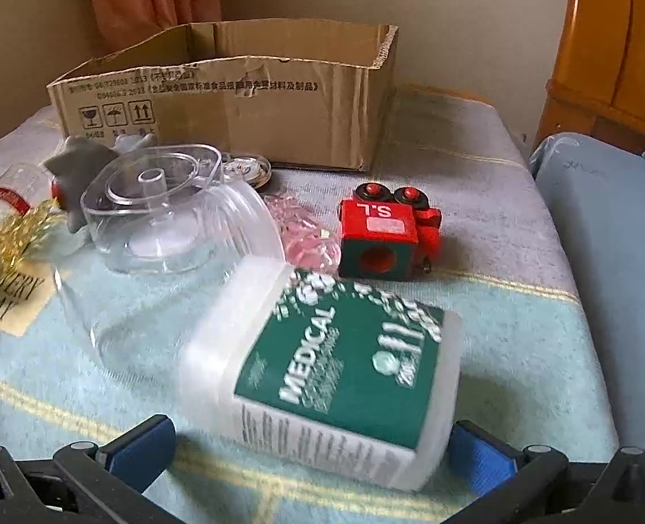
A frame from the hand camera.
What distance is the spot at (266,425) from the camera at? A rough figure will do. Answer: That's 116mm.
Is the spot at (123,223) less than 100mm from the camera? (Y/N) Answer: N
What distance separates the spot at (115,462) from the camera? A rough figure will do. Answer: Somewhere near 85mm.
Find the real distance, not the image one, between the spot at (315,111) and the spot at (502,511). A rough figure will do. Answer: ~245mm
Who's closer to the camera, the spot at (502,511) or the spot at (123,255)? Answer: The spot at (502,511) is nearer the lens.
